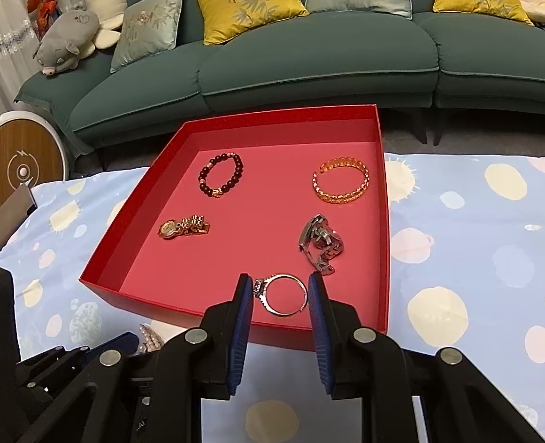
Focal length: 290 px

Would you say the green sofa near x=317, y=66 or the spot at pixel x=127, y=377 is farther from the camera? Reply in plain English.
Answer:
The green sofa near x=317, y=66, I'd say.
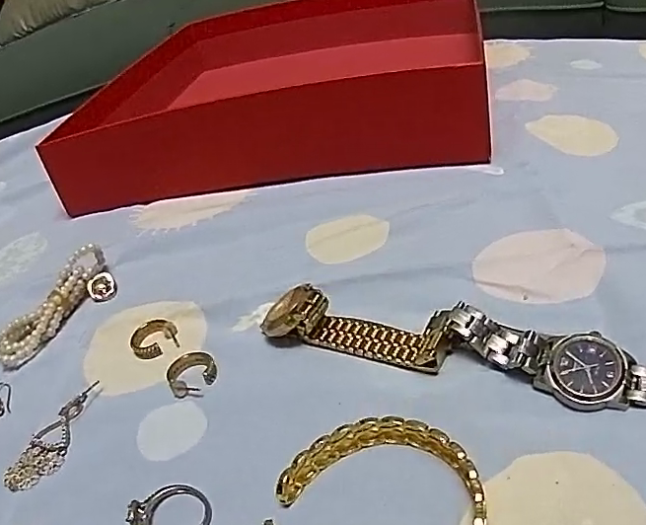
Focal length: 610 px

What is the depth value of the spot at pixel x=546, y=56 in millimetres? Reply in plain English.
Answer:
Approximately 386 millimetres.
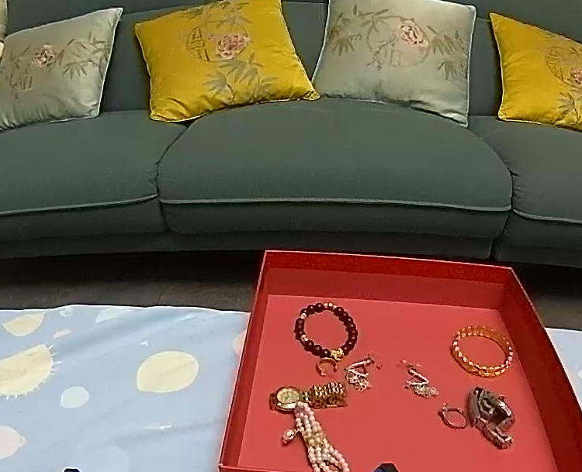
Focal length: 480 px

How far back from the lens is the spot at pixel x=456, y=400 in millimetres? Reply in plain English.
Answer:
Approximately 345 millimetres.
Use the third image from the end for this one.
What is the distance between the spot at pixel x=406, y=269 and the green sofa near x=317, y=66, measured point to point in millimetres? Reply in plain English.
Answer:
Roughly 649 millimetres.
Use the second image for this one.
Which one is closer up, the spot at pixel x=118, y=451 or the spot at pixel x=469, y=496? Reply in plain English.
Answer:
Pretty sure it's the spot at pixel x=469, y=496.
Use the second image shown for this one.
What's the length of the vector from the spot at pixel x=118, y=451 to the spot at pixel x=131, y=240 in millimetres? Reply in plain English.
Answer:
My estimate is 135 millimetres.
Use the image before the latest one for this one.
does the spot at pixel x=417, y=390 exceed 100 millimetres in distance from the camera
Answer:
Yes.
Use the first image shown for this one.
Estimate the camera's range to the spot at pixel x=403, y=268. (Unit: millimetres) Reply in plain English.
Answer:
The spot at pixel x=403, y=268 sits about 203 millimetres away.
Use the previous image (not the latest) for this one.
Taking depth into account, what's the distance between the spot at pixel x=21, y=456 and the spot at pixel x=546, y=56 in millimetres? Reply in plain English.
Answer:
Looks like 387 millimetres.
